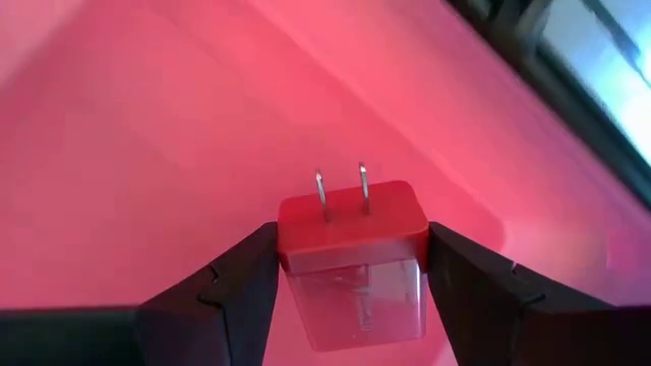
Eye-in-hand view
What's the camera depth reading for the prongs at pixel (365, 190)?
A: 0.053 m B: 0.105 m
B
What's the length of the vector from the prongs at pixel (365, 190) to the small red block at pixel (353, 229)?
0.015 m
Tell me how far into the scene the small red block at pixel (353, 229) sits, measured from the camera.
A: 0.055 m B: 0.168 m C: 0.293 m D: 0.096 m
D
Which has the larger depth value, pixel (46, 276) or pixel (252, 306)?
A: pixel (252, 306) B: pixel (46, 276)
B
How much distance separates the camera from pixel (514, 333)?
A: 0.105 m B: 0.037 m C: 0.062 m D: 0.175 m
C
Please report the distance between the lens and pixel (231, 304).
A: 0.037 m B: 0.022 m C: 0.063 m
C
Give the 3D distance separating pixel (514, 333) and pixel (283, 167).
A: 0.241 m B: 0.111 m C: 0.024 m D: 0.051 m
B
